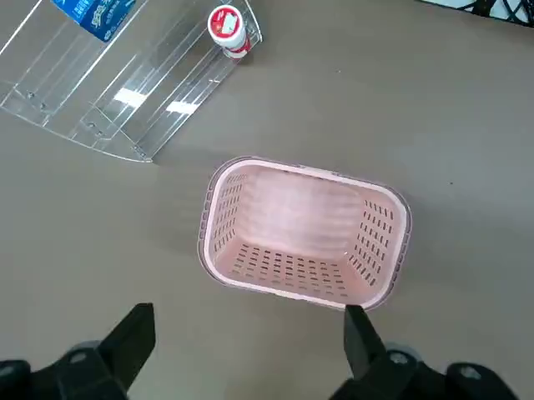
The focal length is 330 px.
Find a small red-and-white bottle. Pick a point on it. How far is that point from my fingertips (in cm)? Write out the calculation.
Where the fingertips would meet: at (251, 309), depth ≈ 15.6 cm
Small red-and-white bottle: at (224, 29), depth ≈ 48.4 cm
Ahead = object depth − fingertip depth = 48.4 − 15.6 = 32.8 cm
Right of the fingertips ≈ -5.7 cm
Down from the fingertips ≈ -31.5 cm
Straight-line distance = √(ahead² + right² + down²) = √(32.8² + (-5.7)² + (-31.5)²) = 45.8 cm
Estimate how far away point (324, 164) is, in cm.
62.9
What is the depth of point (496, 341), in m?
0.670
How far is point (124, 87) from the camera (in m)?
0.618
